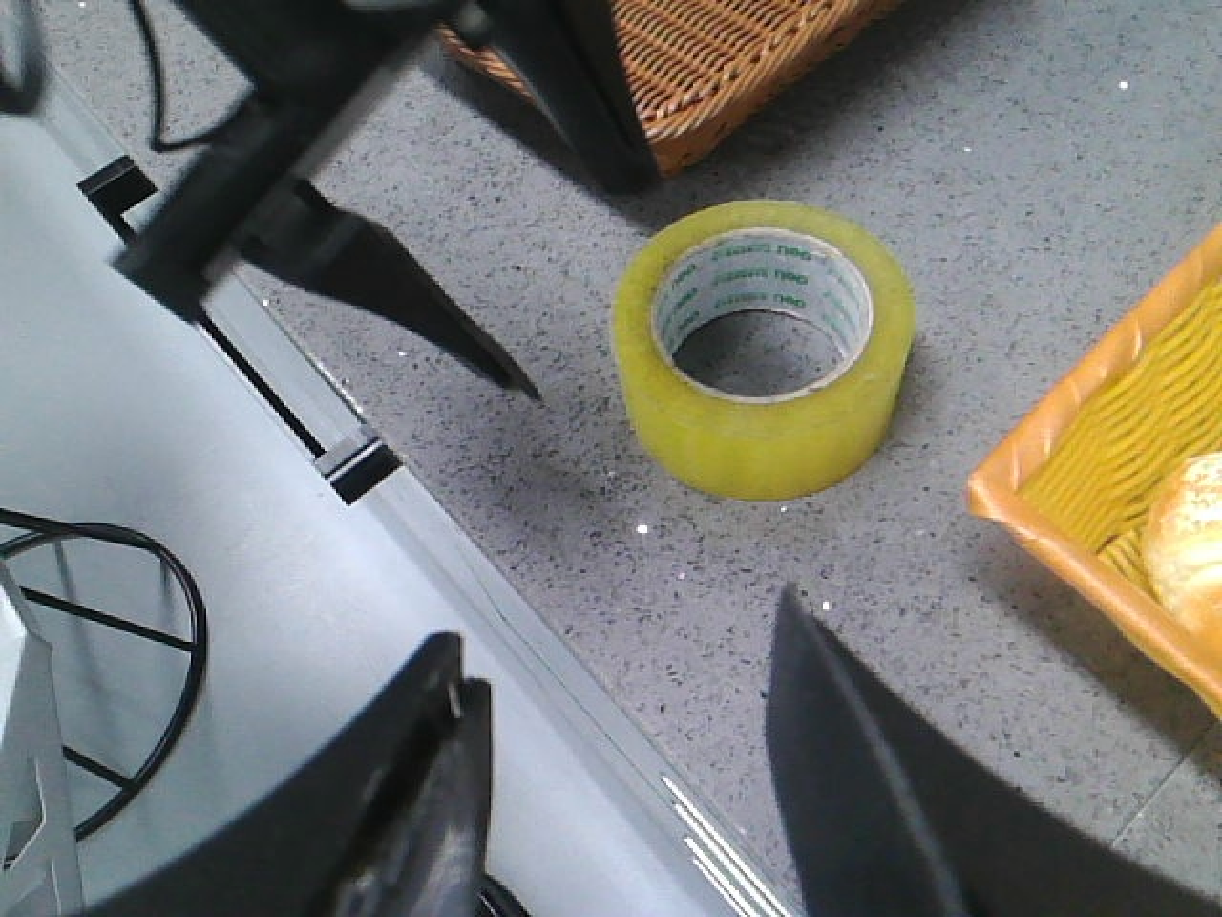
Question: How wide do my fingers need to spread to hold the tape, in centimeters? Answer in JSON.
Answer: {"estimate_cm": 10.3}

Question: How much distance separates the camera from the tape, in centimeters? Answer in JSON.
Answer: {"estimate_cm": 37.7}

